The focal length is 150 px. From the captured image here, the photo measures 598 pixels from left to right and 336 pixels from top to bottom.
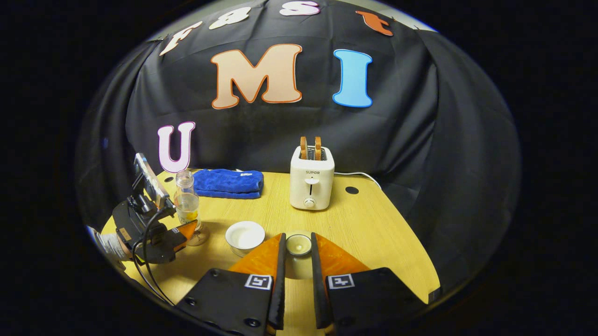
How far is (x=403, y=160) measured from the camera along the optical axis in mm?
559

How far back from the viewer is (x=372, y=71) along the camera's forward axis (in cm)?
42.7

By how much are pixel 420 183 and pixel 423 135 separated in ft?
0.858

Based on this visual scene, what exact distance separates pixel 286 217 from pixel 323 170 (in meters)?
0.188

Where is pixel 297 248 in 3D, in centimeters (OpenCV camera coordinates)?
(-0.3, 8.1, 12.6)

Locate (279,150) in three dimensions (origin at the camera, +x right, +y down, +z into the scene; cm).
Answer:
(-9.2, -10.7, 65.1)

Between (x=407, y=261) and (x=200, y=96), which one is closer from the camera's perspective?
(x=407, y=261)

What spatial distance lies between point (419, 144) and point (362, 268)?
0.706 metres

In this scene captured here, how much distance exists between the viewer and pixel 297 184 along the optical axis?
41.2cm

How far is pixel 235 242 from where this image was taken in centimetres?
26.6

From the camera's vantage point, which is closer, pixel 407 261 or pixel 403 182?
pixel 407 261

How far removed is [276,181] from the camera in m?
0.629

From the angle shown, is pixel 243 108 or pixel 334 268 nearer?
pixel 334 268

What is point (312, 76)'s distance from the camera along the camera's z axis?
47.7 centimetres

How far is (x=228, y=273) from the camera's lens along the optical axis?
63 millimetres

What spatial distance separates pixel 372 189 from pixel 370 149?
0.189m

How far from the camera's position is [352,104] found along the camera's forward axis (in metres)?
0.510

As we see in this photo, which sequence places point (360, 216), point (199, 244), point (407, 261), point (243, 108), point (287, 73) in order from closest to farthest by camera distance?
1. point (407, 261)
2. point (199, 244)
3. point (360, 216)
4. point (287, 73)
5. point (243, 108)

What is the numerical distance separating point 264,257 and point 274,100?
60.5 centimetres

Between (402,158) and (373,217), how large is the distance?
13.97 inches

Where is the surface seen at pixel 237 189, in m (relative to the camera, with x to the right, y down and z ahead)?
(-0.222, 0.069, 0.495)

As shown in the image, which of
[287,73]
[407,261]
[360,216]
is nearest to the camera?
[407,261]

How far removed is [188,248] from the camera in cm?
25.9
